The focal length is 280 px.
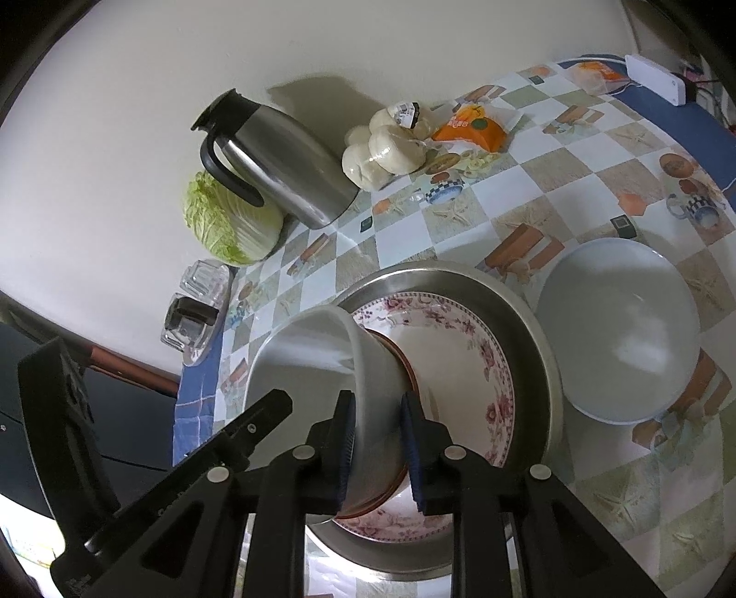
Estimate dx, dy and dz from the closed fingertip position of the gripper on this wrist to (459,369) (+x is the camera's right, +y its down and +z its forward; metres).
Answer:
(0.059, -0.005, 0.062)

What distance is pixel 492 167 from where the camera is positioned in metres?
0.272

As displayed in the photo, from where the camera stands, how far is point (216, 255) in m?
0.456

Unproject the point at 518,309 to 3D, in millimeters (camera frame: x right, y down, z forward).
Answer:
(85, -9, 150)

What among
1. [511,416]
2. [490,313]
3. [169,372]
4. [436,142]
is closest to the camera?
[511,416]

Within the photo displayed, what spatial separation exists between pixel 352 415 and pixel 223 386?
17.50 inches

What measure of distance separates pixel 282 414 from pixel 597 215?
0.972ft

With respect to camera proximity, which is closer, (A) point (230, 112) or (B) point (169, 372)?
(A) point (230, 112)

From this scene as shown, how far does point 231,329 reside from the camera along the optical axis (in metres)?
0.511

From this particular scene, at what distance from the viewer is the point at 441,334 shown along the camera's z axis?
0.204 metres

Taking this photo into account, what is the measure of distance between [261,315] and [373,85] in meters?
0.442

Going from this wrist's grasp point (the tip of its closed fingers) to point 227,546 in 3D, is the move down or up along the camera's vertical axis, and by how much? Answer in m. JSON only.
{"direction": "down", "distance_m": 0.017}

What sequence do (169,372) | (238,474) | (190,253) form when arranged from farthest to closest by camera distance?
(169,372)
(190,253)
(238,474)

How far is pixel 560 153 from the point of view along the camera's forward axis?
221 millimetres

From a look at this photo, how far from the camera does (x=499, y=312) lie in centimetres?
16.0

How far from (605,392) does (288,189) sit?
1.463 ft

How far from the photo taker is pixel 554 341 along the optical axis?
0.480 ft

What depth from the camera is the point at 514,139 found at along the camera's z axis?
0.873ft

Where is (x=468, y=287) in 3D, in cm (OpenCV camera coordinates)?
(6.4, -2.4, 18.0)

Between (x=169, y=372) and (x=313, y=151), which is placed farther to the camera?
(x=169, y=372)

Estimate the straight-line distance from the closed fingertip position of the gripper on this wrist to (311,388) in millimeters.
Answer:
53

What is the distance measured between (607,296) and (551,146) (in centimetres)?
20.8

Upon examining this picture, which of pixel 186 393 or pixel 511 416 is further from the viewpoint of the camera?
pixel 186 393

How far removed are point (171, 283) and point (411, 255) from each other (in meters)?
0.787

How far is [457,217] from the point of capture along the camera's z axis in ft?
0.918

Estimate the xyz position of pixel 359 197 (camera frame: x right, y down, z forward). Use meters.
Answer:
(-0.021, -0.199, 0.412)

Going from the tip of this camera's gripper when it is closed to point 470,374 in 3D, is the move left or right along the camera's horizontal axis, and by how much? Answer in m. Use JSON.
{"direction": "right", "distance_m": 0.065}
